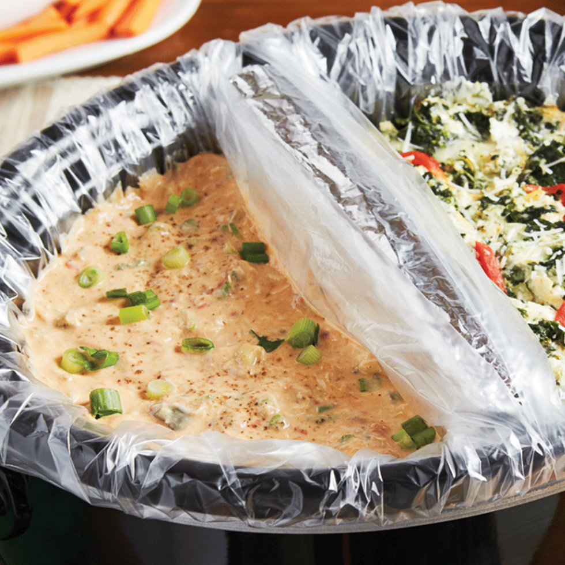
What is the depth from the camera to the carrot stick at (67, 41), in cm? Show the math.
Edge pixels: (15, 53), (107, 24)
True size across the view ≈ 5.7 cm
Apparent size = √((107 - 15)² + (53 - 24)²) = 96 px
Focal length ≈ 1480 px
Depth = focal length × true size / apparent size = 1480 × 5.7 / 96 = 87.9 cm
